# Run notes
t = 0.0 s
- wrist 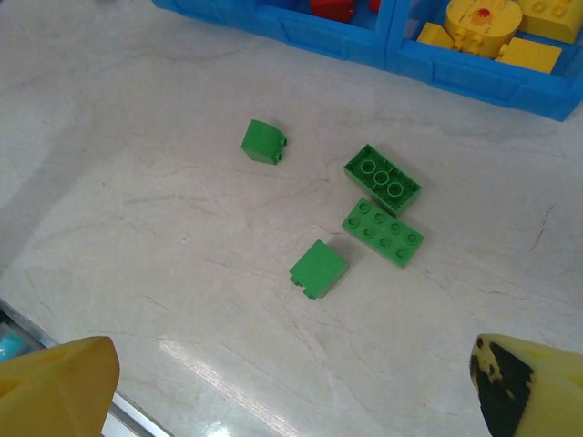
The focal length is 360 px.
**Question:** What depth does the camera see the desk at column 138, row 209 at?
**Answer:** It's roughly 15.8 inches from the lens.

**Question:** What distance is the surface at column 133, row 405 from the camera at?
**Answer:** Looks like 13.6 inches.

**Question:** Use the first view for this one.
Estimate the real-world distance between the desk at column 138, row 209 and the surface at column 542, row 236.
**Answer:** About 15.5 inches apart.

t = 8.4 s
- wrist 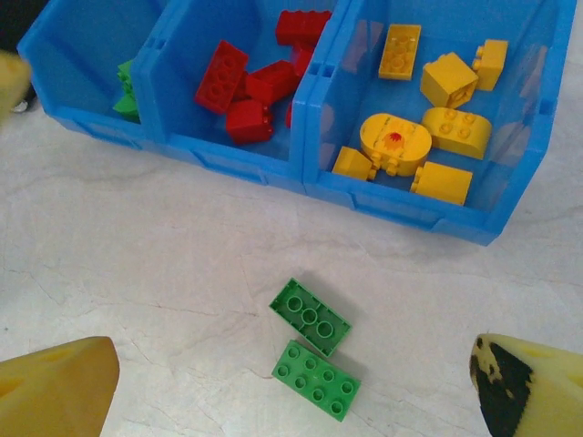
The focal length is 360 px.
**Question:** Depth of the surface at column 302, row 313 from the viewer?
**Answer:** Somewhere near 11.5 inches.

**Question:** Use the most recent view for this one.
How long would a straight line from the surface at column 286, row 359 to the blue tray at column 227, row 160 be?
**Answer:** About 7.0 inches, straight-line.

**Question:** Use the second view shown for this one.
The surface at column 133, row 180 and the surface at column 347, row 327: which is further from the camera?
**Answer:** It's the surface at column 133, row 180.

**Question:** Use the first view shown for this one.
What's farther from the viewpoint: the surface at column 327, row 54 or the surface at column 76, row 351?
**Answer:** I'd go with the surface at column 327, row 54.

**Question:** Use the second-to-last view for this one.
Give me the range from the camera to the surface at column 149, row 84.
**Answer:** That's 17.5 inches.

